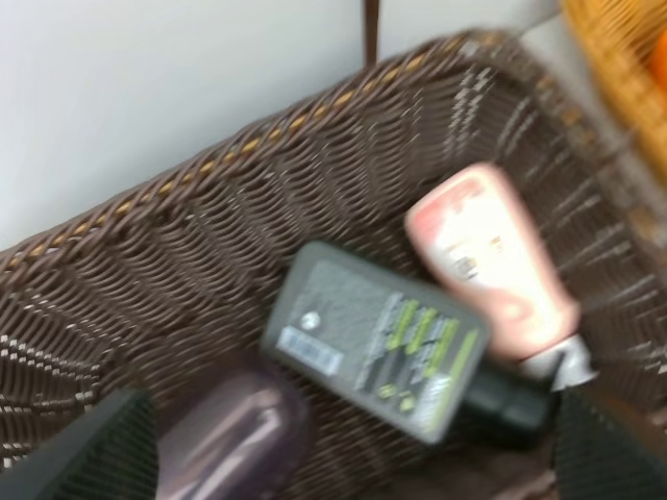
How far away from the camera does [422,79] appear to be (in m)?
0.288

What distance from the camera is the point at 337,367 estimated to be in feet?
0.993

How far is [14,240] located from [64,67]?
0.117 meters

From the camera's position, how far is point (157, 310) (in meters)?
0.346

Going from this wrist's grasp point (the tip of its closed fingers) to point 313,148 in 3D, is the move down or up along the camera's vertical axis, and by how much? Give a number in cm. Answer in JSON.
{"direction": "up", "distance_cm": 7.9}

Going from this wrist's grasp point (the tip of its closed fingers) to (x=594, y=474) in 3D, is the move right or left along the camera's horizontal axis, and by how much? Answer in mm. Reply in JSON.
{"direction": "right", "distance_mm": 39}

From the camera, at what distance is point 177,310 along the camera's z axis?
350 millimetres

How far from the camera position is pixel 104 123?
1.131 ft

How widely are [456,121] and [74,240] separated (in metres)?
0.189

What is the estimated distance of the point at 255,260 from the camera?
1.133 feet

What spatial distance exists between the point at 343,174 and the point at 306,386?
0.387 feet

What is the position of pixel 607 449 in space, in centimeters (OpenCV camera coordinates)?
(4.3, 3.1, 10.2)

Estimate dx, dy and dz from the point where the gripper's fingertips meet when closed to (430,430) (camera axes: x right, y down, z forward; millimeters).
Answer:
(37, 50, 161)

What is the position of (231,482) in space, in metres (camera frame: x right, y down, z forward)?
(-0.048, 0.102, 0.283)

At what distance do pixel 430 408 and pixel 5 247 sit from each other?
0.259 m

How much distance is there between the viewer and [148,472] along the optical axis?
4.67 inches

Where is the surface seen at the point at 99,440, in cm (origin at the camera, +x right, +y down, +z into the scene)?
(-3.7, 2.9, 9.8)

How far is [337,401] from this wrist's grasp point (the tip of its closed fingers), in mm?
223

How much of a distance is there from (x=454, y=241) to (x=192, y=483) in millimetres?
167

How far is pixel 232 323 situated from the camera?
35.5 centimetres

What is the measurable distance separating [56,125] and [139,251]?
90mm

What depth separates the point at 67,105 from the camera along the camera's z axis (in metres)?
0.327
